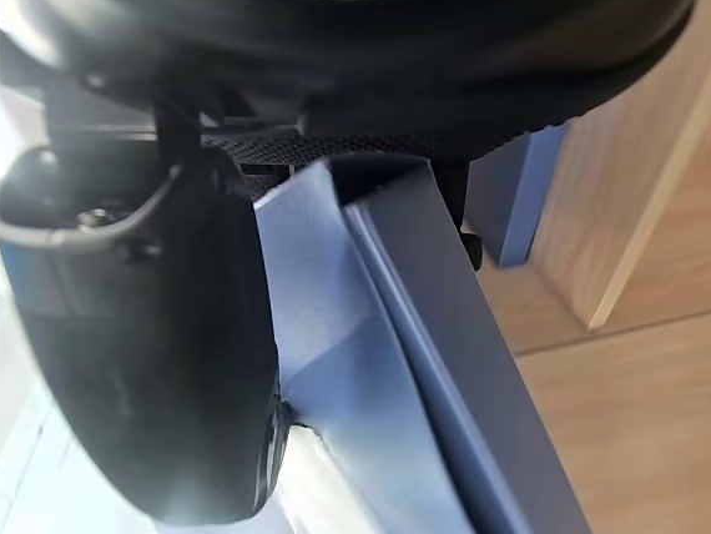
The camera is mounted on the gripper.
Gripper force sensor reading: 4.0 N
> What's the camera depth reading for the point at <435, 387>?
Roughly 0.065 m
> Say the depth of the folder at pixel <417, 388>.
Roughly 0.067 m
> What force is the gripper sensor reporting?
4.0 N
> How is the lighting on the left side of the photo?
It is very bright and washed out on the left side.
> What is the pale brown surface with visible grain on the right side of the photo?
A wooden or wood-look surface
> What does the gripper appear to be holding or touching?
It appears to be gripping a blue, folder-like object.
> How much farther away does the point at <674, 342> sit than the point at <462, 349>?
Roughly 0.308 m
